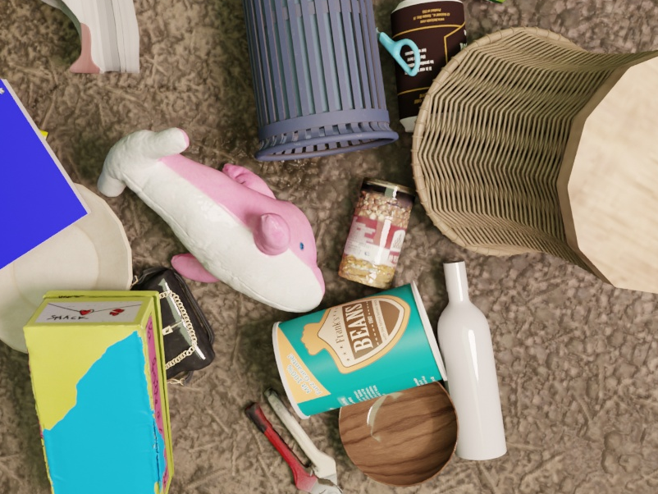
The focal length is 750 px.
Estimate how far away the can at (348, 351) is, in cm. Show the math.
Endpoints: (279, 376), (433, 331)
Physical size ~ 15.8 cm
Size in the image = sqrt((433 - 279)**2 + (376 - 331)**2) = 160 px
Depth = focal length * physical size / size in the image = 750 * 15.8 / 160 = 74.1 cm
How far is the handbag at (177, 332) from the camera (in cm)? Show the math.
Endpoints: (147, 268), (190, 378)
Physical size ~ 12.5 cm
Size in the image = sqrt((190 - 147)**2 + (378 - 268)**2) = 118 px
Depth = focal length * physical size / size in the image = 750 * 12.5 / 118 = 79.4 cm
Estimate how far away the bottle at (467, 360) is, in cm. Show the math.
Endpoints: (452, 262), (485, 460)
Physical size ~ 20.5 cm
Size in the image = sqrt((485 - 452)**2 + (460 - 262)**2) = 201 px
Depth = focal length * physical size / size in the image = 750 * 20.5 / 201 = 76.5 cm
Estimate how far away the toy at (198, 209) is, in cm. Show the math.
Endpoints: (106, 157), (325, 288)
Physical size ~ 25.6 cm
Size in the image = sqrt((325 - 106)**2 + (288 - 157)**2) = 255 px
Depth = focal length * physical size / size in the image = 750 * 25.6 / 255 = 75.3 cm
